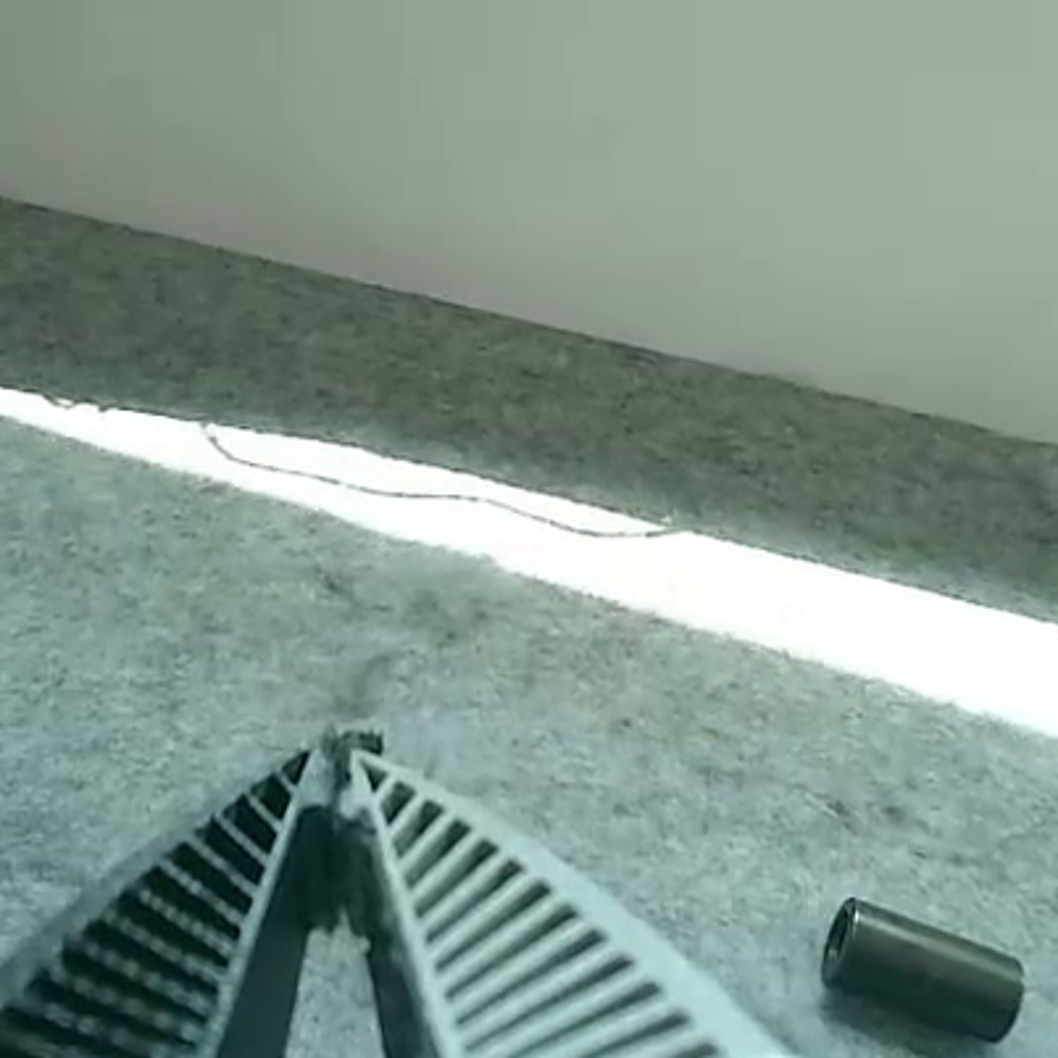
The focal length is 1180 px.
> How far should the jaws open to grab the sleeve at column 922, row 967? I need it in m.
0.019 metres
